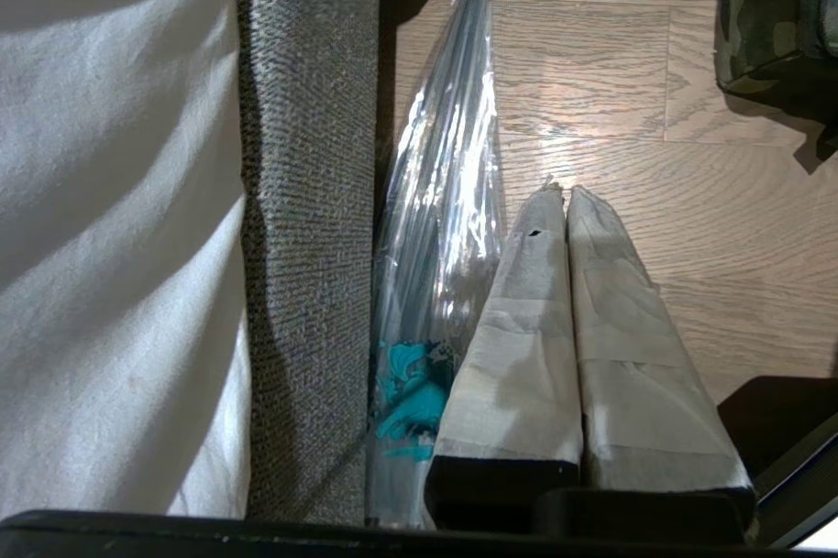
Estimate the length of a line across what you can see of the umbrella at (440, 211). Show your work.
True span: about 10.4 cm
Endpoints: (386, 200), (499, 224)
Span in pixels = sqrt((499 - 386)^2 + (224 - 200)^2) = 116 px
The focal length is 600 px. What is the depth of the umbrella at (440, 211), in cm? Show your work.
Depth = focal length * true span / span in pixels = 600 * 10.4 / 116 = 53.8 cm
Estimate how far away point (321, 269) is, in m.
0.345
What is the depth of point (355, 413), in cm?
43.1
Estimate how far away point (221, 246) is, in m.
0.238
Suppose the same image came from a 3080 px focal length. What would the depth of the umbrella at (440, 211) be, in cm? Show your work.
Depth = focal length * true span / span in pixels = 3080 * 10.4 / 116 = 276.1 cm
